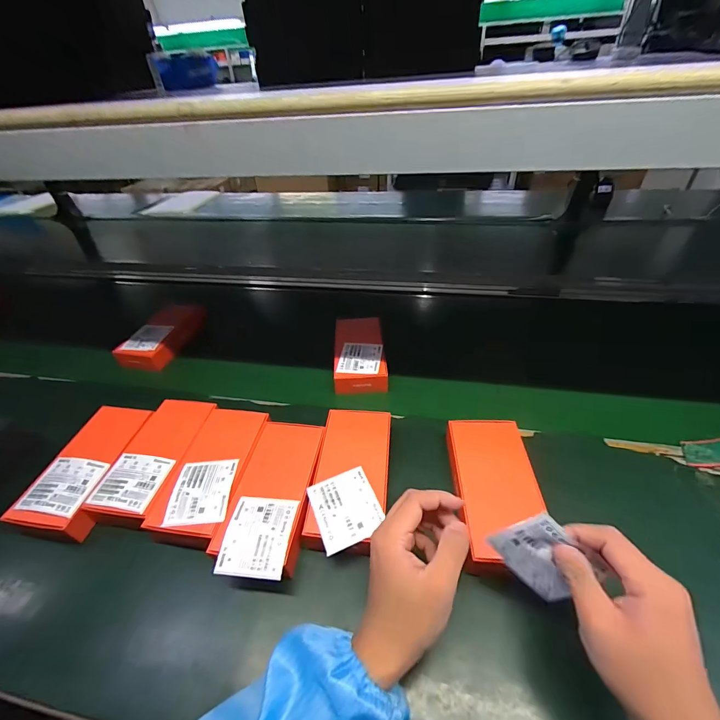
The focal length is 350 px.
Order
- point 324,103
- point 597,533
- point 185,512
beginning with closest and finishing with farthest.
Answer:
1. point 597,533
2. point 324,103
3. point 185,512

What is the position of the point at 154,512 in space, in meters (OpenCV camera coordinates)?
(-0.249, 0.185, 0.425)

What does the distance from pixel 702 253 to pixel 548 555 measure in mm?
2720

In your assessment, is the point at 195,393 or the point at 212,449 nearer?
the point at 212,449

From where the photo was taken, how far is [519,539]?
0.307m

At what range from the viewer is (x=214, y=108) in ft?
1.124

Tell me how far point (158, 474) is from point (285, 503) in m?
0.193

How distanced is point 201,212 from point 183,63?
96.0 centimetres

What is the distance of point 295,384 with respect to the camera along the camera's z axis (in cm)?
181.7

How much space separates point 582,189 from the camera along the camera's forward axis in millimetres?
1148

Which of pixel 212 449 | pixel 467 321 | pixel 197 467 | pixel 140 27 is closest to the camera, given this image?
pixel 197 467

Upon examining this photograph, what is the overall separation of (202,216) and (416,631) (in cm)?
221.9

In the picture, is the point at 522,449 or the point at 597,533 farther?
the point at 522,449

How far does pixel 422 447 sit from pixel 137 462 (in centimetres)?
40.4

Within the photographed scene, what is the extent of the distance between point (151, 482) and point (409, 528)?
0.363 m

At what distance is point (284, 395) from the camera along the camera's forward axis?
5.767 ft

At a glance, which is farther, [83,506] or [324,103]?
[83,506]

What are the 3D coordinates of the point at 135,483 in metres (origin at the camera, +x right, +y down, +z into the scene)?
(-0.299, 0.165, 0.469)

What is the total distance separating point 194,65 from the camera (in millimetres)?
1128

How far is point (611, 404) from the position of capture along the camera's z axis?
722 millimetres

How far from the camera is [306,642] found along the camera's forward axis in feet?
0.918

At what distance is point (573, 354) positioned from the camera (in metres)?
0.769

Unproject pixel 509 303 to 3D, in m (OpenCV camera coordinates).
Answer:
(0.348, -0.132, 0.818)
